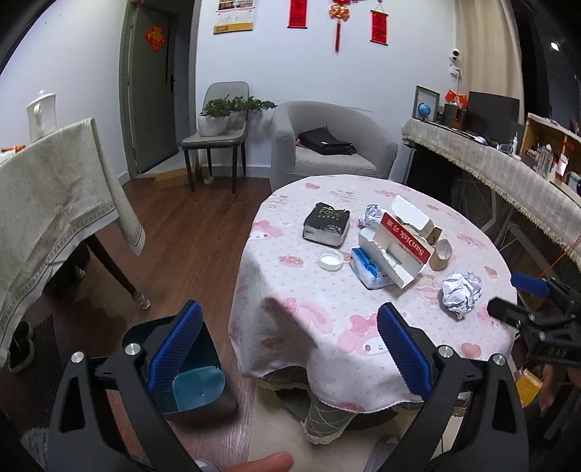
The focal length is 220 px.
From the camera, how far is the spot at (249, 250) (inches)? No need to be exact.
Maybe 11in.
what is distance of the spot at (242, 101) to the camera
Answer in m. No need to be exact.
It's about 1.29m away.
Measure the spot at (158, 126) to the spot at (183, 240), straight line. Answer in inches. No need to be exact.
Looks like 75in.
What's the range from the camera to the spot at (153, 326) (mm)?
The camera is 423mm from the spot at (153, 326).
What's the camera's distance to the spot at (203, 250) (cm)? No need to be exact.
I'd say 106cm.
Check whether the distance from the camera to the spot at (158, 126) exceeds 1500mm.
yes
